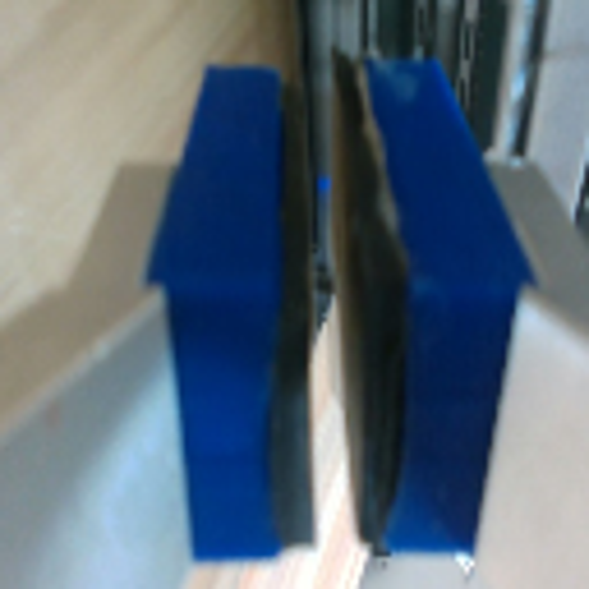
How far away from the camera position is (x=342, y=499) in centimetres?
49.7

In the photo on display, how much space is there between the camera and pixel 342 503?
1.646 ft

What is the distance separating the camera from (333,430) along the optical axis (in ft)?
1.375

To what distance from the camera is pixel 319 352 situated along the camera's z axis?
34.5 cm
